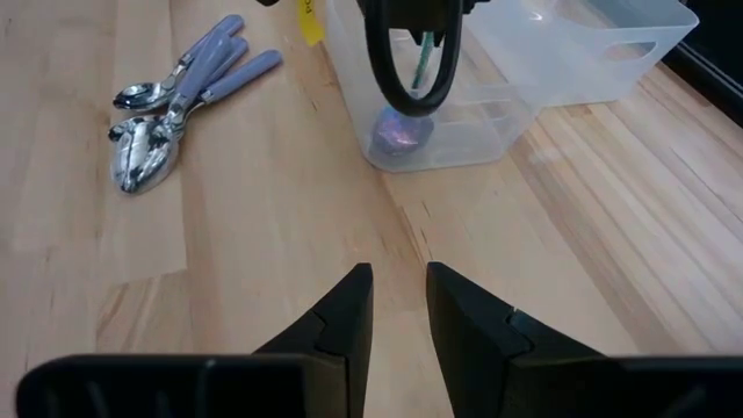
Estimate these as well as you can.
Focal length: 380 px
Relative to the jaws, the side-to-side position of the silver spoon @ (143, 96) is 18 centimeters left.
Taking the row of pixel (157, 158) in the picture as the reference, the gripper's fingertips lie below it.
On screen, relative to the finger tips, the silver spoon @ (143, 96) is higher.
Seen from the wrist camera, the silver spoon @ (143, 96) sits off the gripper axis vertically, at 4 centimeters up.
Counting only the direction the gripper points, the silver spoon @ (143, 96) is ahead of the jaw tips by 20 centimeters.
